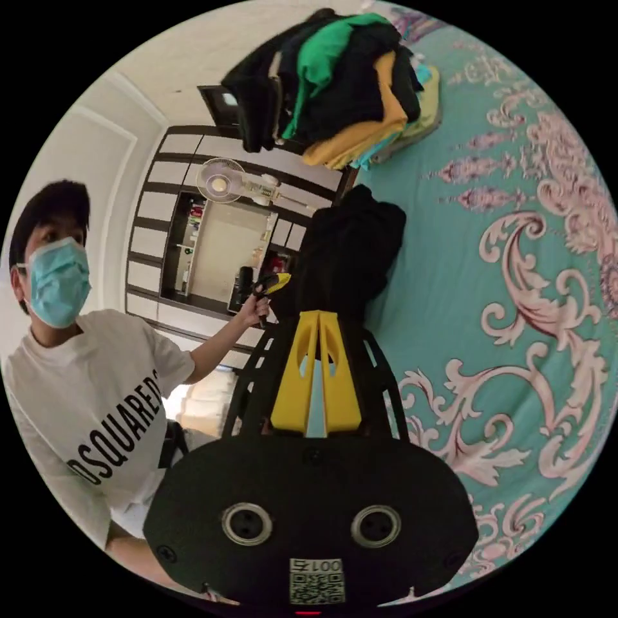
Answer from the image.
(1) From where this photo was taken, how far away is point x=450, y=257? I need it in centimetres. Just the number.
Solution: 19.1
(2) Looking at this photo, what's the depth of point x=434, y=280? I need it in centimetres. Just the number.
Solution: 21.0
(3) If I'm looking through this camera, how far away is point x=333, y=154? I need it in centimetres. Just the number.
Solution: 34.9
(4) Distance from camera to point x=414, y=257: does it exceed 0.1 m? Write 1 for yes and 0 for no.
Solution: 1
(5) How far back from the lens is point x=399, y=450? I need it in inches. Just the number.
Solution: 1.7
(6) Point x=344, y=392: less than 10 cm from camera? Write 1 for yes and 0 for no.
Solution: 1
